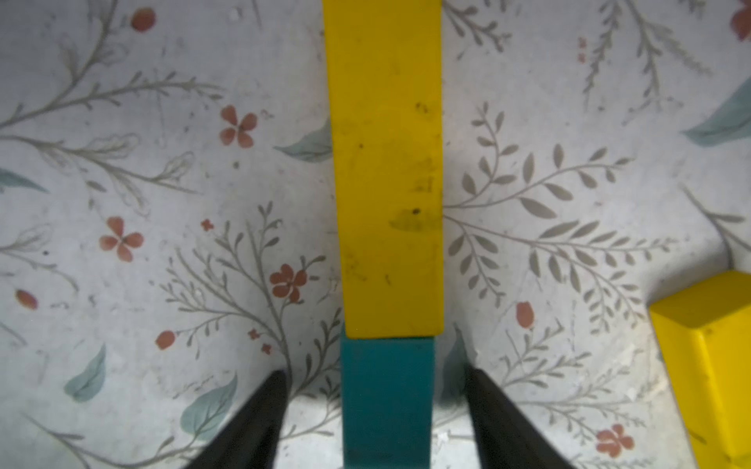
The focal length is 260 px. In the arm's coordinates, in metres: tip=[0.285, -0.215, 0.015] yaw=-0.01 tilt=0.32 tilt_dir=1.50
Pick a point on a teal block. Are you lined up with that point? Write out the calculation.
Teal block: at (386, 402)
Where the gripper would land: (375, 383)
Gap right in the picture ≈ 0.003 m
Gap up in the picture ≈ 0.004 m
Picture right, in the arm's axes = (cos(yaw), sin(yaw)) = (cos(-0.01), sin(-0.01)) = (1.000, -0.010)
Picture up, in the arm's axes = (-sin(yaw), cos(yaw)) = (0.010, 1.000)
Move = gap right × picture right + gap up × picture up = 0.003 × (1.000, -0.010) + 0.004 × (0.010, 1.000) = (0.003, 0.004) m
Target = tip + move = (0.285, -0.215) + (0.003, 0.004) = (0.288, -0.211) m
Distance to move = √(0.003² + 0.004²) = 0.005 m
Lined up (within 0.02 m)? 0.005 < 0.02, so yes
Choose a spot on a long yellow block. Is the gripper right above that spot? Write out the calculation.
Long yellow block: at (386, 162)
Where the gripper would land: (375, 383)
Gap right in the picture ≈ 0.002 m
Gap up in the picture ≈ 0.071 m
Picture right, in the arm's axes = (cos(yaw), sin(yaw)) = (cos(-0.01), sin(-0.01)) = (1.000, -0.010)
Picture up, in the arm's axes = (-sin(yaw), cos(yaw)) = (0.010, 1.000)
Move = gap right × picture right + gap up × picture up = 0.002 × (1.000, -0.010) + 0.071 × (0.010, 1.000) = (0.003, 0.071) m
Target = tip + move = (0.285, -0.215) + (0.003, 0.071) = (0.288, -0.144) m
Distance to move = √(0.003² + 0.071²) = 0.071 m
Lined up (within 0.02 m)? 0.071 ≥ 0.02, so no
